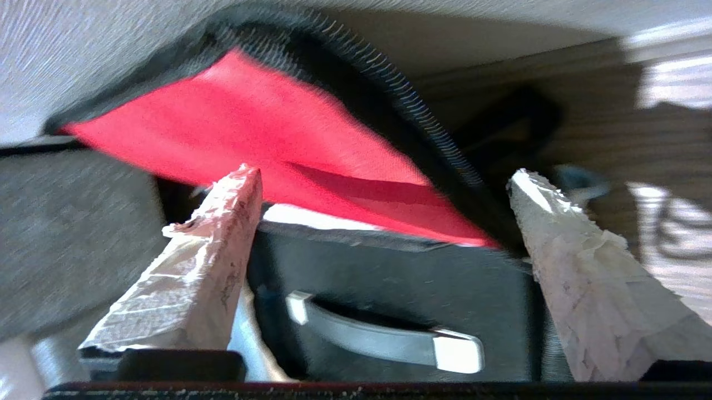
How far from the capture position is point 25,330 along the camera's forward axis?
519 millimetres

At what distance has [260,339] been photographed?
40.2cm

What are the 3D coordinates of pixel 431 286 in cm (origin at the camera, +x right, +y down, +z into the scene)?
(5.2, 5.9, 25.3)

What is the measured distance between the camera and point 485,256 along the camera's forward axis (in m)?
0.220

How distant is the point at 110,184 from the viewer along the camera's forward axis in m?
0.593

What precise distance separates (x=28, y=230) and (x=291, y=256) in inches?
17.70

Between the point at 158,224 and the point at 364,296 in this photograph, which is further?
the point at 158,224

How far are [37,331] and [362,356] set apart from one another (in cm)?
55.2

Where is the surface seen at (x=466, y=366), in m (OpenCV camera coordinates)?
(0.074, 0.113, 0.247)

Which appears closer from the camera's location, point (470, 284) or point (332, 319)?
point (470, 284)

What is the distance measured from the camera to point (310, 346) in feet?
1.227

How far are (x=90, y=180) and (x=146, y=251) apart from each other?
0.148 meters

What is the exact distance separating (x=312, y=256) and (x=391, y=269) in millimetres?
88

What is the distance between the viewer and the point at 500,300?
223 mm

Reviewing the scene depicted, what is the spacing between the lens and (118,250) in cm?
60.3

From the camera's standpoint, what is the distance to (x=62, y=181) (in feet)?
1.790

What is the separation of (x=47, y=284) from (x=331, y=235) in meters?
0.512

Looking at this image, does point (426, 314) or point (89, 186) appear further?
point (89, 186)

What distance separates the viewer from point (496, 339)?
232mm

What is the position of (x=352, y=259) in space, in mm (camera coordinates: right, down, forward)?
(-5, 47, 298)

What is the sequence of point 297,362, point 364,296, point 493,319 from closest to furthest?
1. point 493,319
2. point 364,296
3. point 297,362

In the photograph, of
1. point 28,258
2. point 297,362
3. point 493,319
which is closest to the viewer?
point 493,319

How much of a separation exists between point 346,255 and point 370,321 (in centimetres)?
5.8
